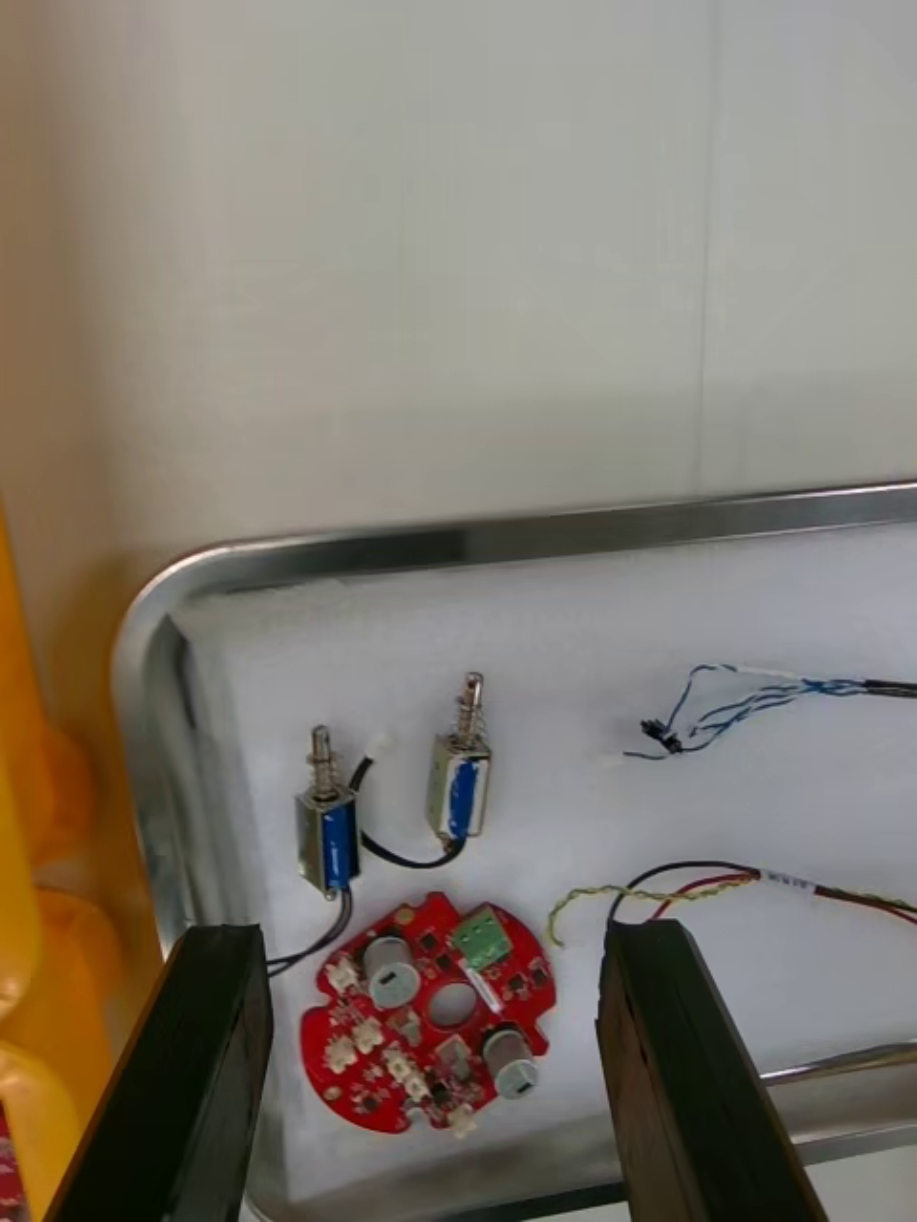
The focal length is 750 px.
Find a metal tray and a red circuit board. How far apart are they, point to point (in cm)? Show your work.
Metal tray: at (190, 867), depth ≈ 22.4 cm
Red circuit board: at (362, 1062), depth ≈ 25.3 cm
Difference in the image plane ≈ 9.1 cm
Depth difference = 25.3 - 22.4 = 2.9 cm
Total distance = √(difference in the image plane² + depth difference²) = √(9.1² + 2.9²) = 9.6 cm
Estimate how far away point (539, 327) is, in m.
0.217
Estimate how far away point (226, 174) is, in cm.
19.5
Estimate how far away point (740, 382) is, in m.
0.230
